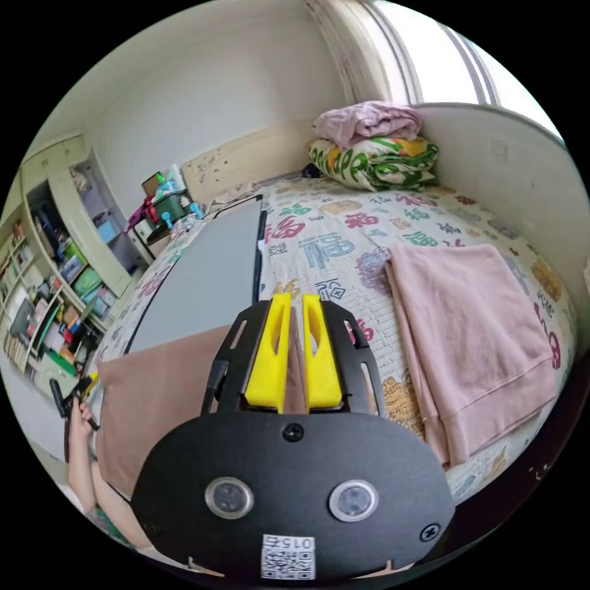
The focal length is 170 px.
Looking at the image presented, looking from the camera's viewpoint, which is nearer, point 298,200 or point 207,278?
point 207,278

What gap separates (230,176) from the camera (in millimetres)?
1603

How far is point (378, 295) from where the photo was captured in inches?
13.51

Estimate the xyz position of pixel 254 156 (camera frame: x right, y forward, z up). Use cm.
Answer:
(-45.5, 151.2, 160.1)

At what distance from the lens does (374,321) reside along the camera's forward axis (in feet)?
1.004

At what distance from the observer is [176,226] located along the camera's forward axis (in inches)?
56.41

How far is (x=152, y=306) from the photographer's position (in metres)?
0.534

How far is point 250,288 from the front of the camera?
0.443 metres

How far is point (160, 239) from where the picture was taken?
152.0 cm

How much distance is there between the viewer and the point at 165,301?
20.75 inches

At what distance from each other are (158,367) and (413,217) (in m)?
0.979

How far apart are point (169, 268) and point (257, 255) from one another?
0.605 metres

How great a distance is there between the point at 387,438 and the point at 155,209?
2441mm

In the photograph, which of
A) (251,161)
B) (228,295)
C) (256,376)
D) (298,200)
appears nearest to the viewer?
(256,376)

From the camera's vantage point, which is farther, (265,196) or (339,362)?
(265,196)

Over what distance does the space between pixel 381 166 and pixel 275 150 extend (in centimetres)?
139.3

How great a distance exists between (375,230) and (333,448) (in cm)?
62.2

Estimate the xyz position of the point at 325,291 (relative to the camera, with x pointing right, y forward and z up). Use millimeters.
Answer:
(67, 386, 21)

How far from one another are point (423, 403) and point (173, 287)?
78.7 centimetres

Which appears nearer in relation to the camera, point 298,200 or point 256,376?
point 256,376

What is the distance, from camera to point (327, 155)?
3.321ft

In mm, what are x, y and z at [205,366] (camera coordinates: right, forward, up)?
(-178, 300, -130)

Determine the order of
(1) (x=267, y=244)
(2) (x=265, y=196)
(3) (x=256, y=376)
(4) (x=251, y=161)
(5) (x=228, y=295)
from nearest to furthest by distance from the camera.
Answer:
(3) (x=256, y=376) → (5) (x=228, y=295) → (1) (x=267, y=244) → (2) (x=265, y=196) → (4) (x=251, y=161)
